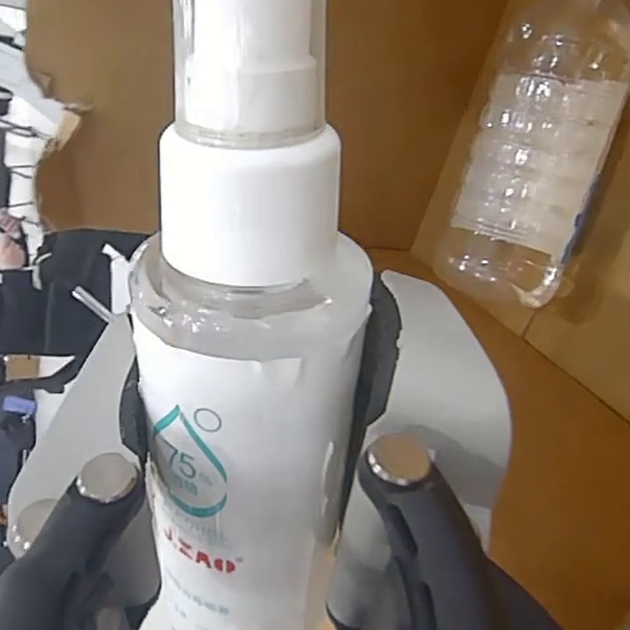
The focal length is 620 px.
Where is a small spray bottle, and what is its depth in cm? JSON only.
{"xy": [251, 289], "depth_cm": 9.3}
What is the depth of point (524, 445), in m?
0.262
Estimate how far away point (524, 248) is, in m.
0.322
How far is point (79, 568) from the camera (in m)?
0.076
